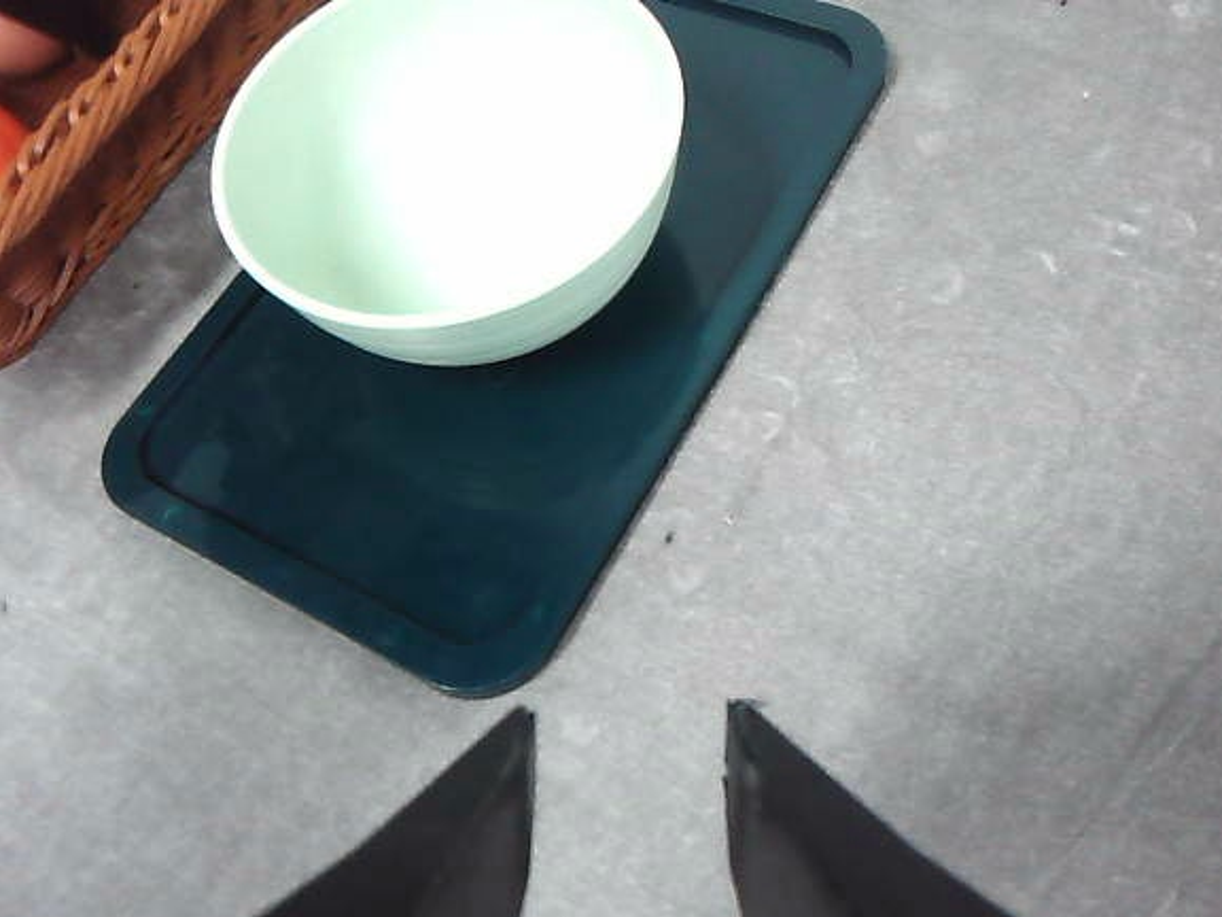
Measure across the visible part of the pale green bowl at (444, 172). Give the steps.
Real span: about 12.9 cm
Edge pixels: (211, 183), (671, 183)
Span in pixels = 671 - 211 = 460 px
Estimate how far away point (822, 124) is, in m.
0.322
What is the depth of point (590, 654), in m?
0.266
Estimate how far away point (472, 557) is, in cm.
27.8
